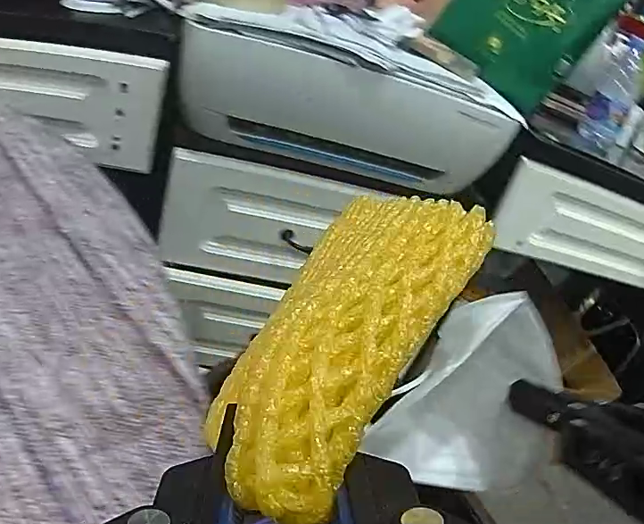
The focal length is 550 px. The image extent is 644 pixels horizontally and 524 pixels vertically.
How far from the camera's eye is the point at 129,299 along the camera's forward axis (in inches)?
10.42

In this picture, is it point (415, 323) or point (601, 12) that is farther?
point (601, 12)

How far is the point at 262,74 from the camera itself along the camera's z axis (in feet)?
1.877

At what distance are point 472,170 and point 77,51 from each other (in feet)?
1.654

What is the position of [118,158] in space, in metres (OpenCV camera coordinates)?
(-0.249, -0.129, 0.634)

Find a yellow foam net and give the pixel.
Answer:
(357, 341)

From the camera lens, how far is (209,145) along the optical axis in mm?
656

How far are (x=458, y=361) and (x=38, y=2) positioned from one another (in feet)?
2.175

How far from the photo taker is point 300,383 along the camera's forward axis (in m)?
0.103

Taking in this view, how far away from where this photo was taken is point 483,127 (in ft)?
2.046

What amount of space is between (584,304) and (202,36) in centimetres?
110.6

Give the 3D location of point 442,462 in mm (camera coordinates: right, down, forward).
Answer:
(62, 101, 260)

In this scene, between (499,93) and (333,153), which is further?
(499,93)

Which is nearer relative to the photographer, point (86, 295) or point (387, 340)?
point (387, 340)

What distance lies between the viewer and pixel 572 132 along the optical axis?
0.779 m

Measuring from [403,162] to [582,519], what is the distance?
1005mm

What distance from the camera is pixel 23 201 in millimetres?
303

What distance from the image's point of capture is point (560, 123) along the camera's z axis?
79.8 centimetres
